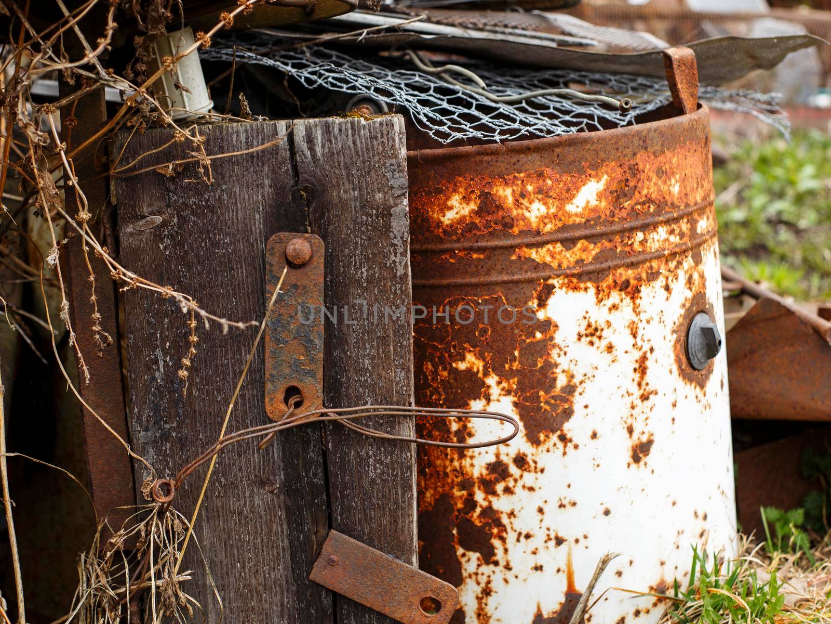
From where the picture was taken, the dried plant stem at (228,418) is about one hundred five centimetres away.
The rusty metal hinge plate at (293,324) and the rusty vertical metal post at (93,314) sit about eighteen centimetres from each other.
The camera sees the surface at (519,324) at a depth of one hundred nine centimetres.
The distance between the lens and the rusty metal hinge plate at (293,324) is one hundred three centimetres.
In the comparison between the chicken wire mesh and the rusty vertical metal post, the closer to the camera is the rusty vertical metal post.
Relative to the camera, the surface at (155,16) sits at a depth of ninety-nine centimetres.
